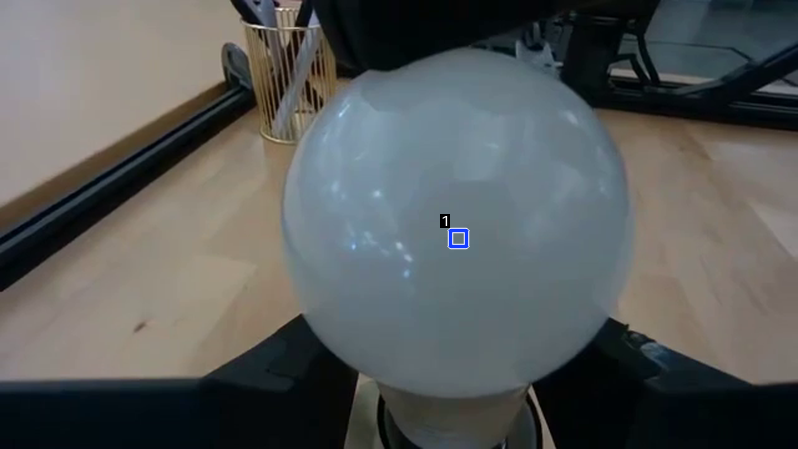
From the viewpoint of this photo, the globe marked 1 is 52 millimeters away.
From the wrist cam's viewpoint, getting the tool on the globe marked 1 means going up.
